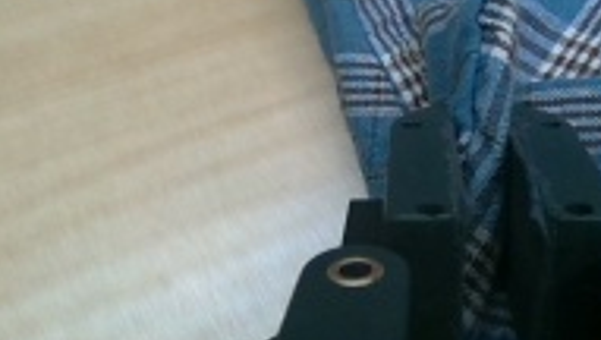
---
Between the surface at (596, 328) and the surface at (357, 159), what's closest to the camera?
The surface at (596, 328) sits closer.
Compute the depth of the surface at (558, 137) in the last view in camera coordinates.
The surface at (558, 137) in the last view sits about 3.5 in away.
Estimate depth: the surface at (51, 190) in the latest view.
Depth: 5.3 in.
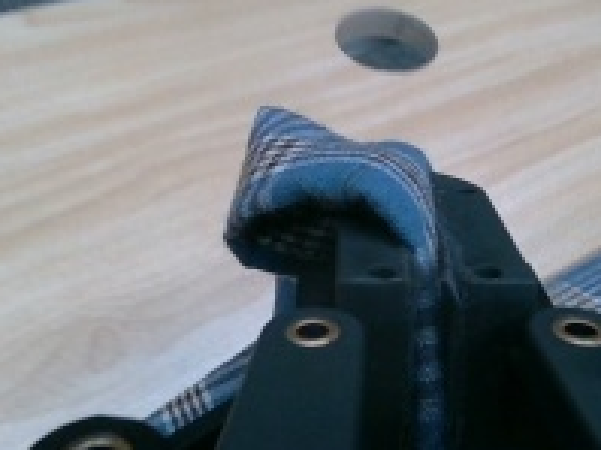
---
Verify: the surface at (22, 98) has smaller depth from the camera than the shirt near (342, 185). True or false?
false
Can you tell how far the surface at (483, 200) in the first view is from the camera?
Estimated at 3.6 in.
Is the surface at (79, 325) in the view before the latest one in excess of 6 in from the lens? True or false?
false
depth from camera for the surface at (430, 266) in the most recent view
The camera is 3.3 in from the surface at (430, 266) in the most recent view.
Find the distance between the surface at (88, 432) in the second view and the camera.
Approximately 2.5 in.
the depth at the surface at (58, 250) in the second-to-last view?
About 5.1 in from the camera.
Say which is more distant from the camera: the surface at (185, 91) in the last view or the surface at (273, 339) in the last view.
I'd go with the surface at (185, 91) in the last view.
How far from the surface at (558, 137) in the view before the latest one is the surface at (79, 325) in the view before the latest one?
Roughly 3.3 in.
